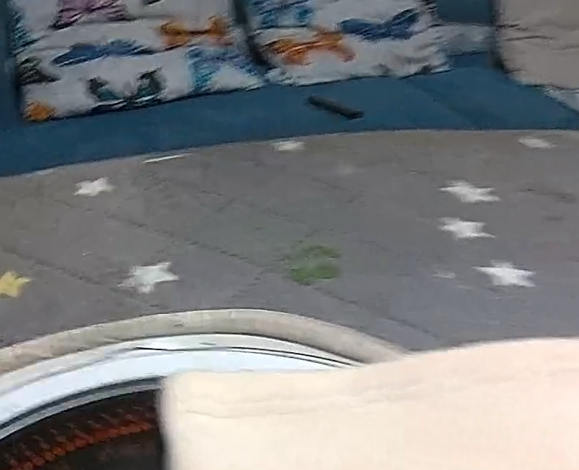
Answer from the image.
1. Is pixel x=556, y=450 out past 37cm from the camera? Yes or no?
No.
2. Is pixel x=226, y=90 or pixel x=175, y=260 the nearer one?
pixel x=175, y=260
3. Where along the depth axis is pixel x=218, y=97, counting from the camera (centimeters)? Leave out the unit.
152.2
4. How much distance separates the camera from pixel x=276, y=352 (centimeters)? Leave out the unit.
24.6
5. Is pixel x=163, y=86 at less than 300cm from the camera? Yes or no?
Yes.
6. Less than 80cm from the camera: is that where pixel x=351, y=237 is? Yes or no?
Yes.
